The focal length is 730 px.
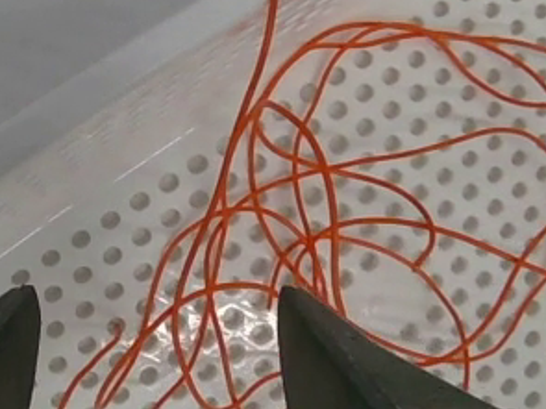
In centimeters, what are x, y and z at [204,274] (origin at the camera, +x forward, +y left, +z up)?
(25.3, 2.4, -2.5)

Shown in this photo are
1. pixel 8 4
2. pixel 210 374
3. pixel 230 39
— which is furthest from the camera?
pixel 210 374

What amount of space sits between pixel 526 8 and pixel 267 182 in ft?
0.393

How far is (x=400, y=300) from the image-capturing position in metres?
0.278

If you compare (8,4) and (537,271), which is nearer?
(8,4)

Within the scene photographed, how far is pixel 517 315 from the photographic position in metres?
0.293

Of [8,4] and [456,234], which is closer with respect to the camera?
[8,4]

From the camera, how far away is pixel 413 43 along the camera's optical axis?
10.79 inches

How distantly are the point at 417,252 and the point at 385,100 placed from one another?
0.187 ft

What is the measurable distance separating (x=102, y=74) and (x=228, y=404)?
14.2 centimetres

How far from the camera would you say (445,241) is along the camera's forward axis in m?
0.283

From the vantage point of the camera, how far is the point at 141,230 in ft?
0.805

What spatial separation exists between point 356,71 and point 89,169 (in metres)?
0.102

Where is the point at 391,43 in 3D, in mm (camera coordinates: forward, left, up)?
(271, -41, 58)

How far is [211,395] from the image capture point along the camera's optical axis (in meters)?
0.256

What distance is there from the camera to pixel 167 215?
0.813 ft

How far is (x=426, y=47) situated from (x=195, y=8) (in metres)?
0.132

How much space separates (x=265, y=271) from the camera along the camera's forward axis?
0.260m

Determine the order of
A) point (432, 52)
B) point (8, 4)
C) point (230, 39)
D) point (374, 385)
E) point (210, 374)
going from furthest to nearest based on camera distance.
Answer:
point (432, 52)
point (210, 374)
point (8, 4)
point (230, 39)
point (374, 385)

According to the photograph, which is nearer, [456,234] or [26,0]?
[26,0]

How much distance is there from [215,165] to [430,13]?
0.097 meters

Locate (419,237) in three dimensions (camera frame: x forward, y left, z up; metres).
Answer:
(0.279, -0.053, -0.012)

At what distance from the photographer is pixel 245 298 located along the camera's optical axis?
258 mm
